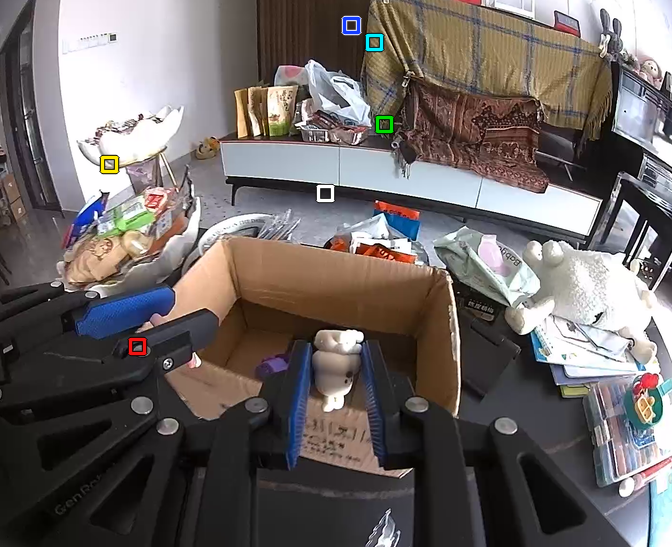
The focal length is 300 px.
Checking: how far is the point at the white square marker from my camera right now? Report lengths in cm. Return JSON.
{"value_cm": 140.9}

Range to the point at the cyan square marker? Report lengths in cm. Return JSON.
{"value_cm": 103.7}

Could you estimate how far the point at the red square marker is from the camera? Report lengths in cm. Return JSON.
{"value_cm": 9.0}

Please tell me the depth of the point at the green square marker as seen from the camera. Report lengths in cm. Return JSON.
{"value_cm": 129.4}

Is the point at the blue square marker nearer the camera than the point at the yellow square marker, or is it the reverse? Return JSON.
{"value": "point at the yellow square marker"}

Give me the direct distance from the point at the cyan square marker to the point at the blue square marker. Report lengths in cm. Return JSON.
{"value_cm": 27.4}

